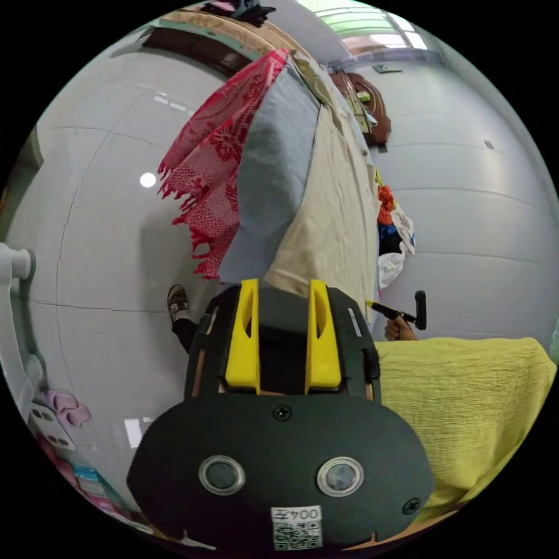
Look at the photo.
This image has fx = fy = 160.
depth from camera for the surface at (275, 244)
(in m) around 0.217 meters
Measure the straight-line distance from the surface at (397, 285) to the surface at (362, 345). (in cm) around 156.5 centimeters
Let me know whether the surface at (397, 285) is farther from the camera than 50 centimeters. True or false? true
